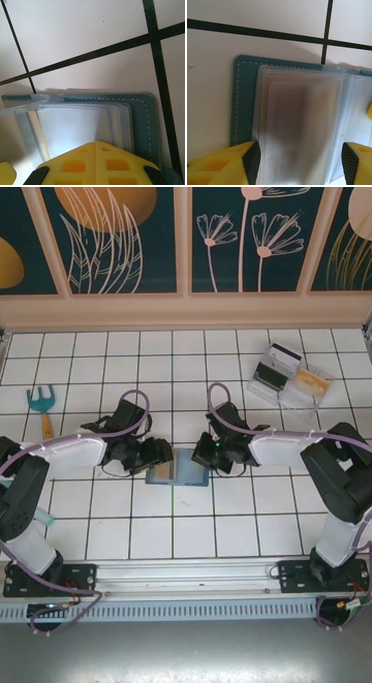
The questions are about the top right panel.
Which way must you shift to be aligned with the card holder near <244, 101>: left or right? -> left
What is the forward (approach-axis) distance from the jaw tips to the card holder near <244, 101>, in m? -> 0.007 m
